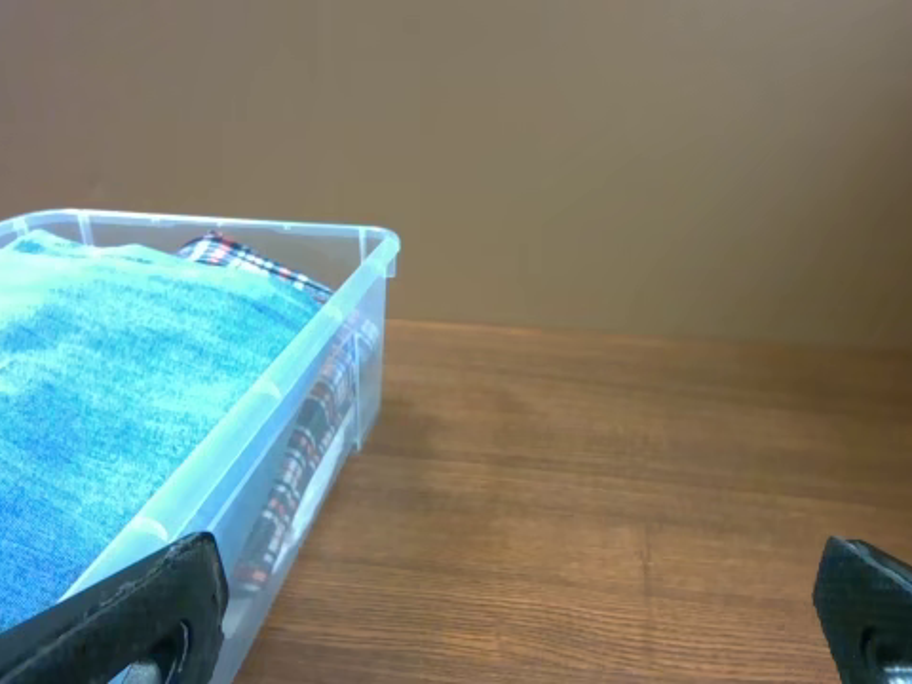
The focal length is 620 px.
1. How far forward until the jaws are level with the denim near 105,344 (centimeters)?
The denim near 105,344: 16.0 cm.
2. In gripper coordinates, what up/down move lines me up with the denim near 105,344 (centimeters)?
Go 3.8 cm down.
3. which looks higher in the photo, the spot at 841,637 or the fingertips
In the photo, the fingertips appear higher than the spot at 841,637.
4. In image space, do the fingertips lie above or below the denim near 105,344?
In the picture, the fingertips are below the denim near 105,344.
